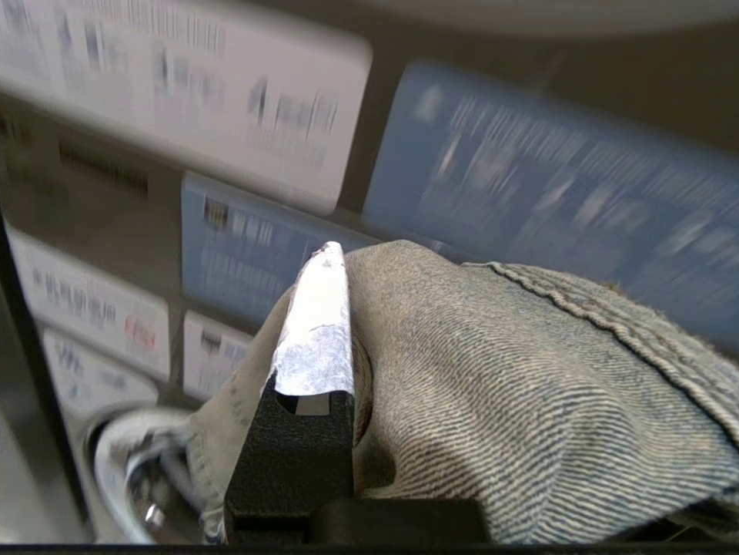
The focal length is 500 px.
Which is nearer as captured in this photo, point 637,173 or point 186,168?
point 637,173

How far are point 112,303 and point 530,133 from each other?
1.220ft

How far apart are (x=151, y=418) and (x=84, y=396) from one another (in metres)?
0.096

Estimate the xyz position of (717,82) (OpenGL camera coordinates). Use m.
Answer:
(0.149, 0.084, -0.226)

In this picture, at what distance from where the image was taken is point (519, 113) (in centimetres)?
25.0

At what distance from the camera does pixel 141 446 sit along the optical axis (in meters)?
0.602

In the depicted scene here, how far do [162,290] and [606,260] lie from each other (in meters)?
0.322

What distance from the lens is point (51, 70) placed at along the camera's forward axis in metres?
0.303

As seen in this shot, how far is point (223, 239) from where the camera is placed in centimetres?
34.5

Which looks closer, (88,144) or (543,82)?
(543,82)

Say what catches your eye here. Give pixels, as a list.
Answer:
- cloth (527,401)

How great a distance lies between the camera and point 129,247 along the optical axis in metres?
0.381

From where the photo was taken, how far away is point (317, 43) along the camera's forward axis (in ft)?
0.825

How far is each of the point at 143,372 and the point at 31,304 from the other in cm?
13.8

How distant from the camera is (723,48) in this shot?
218 mm

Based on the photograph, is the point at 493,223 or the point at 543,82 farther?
the point at 493,223

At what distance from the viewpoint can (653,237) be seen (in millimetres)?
273

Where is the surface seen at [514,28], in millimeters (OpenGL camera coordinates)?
(64, 112, -229)
